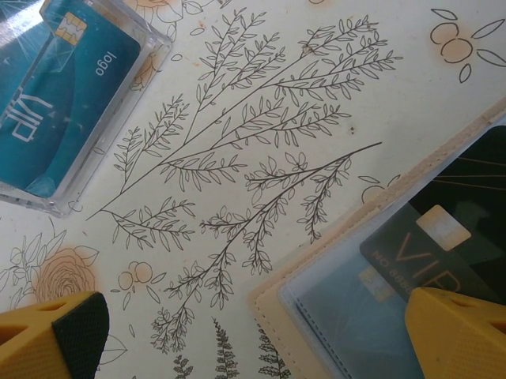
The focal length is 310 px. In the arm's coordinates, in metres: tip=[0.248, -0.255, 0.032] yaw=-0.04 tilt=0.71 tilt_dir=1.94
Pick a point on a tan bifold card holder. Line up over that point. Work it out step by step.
Tan bifold card holder: pixel (330, 309)
Spot straight below the gripper: (278, 294)
Gap right in the picture: about 0.019 m
Gap up in the picture: about -0.004 m
Picture right, in the arm's axes = (cos(yaw), sin(yaw)) = (cos(-0.04), sin(-0.04)) = (0.999, -0.040)
Picture up, in the arm's axes = (-sin(yaw), cos(yaw)) = (0.040, 0.999)
Move = gap right * picture right + gap up * picture up = 0.019 * (0.999, -0.040) + (-0.004) * (0.040, 0.999) = (0.019, -0.005) m
Target = tip + move = (0.248, -0.255) + (0.019, -0.005) = (0.267, -0.260) m
Distance to move = sqrt(0.019^2 + (-0.005)^2) = 0.01965 m
Lined up before moving (within 0.02 m)? 0.01965 < 0.02, so yes
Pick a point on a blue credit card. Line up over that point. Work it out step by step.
Blue credit card: pixel (84, 57)
Spot straight below the gripper: (278, 294)
Gap right in the picture: about -0.078 m
Gap up in the picture: about 0.102 m
Picture right, in the arm's axes = (cos(yaw), sin(yaw)) = (cos(-0.04), sin(-0.04)) = (0.999, -0.040)
Picture up, in the arm's axes = (-sin(yaw), cos(yaw)) = (0.040, 0.999)
Move = gap right * picture right + gap up * picture up = -0.078 * (0.999, -0.040) + 0.102 * (0.040, 0.999) = (-0.074, 0.105) m
Target = tip + move = (0.248, -0.255) + (-0.074, 0.105) = (0.174, -0.150) m
Distance to move = sqrt((-0.074)^2 + 0.105^2) = 0.128 m
Lined up before moving (within 0.02 m)? 0.128 >= 0.02, so no
